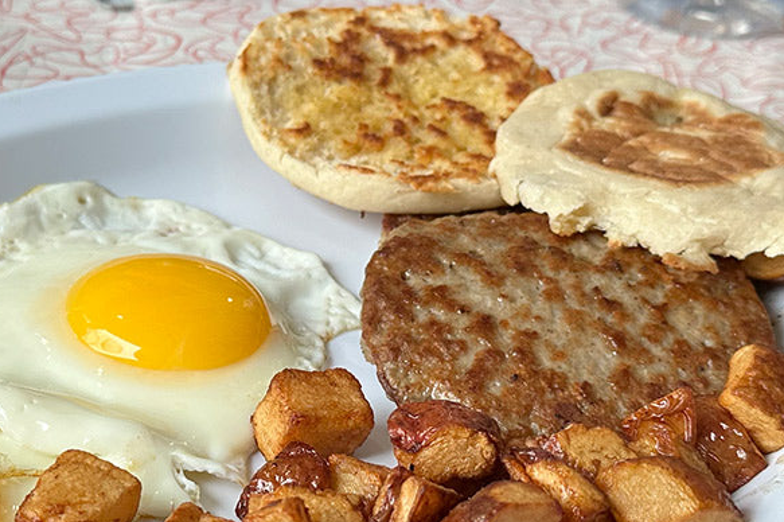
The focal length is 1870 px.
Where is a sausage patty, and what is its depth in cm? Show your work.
Pixel: (546, 322)
Edge pixels: (361, 306), (772, 338)
Apparent size = √((772 − 361)² + (338 − 306)²) = 412 px
Physical size ≈ 9.8 cm
Depth = focal length × physical size ÷ apparent size = 1870 × 9.8 ÷ 412 = 44.5 cm
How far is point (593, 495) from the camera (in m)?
0.378
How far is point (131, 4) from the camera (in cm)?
60.4
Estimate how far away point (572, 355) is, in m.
0.437
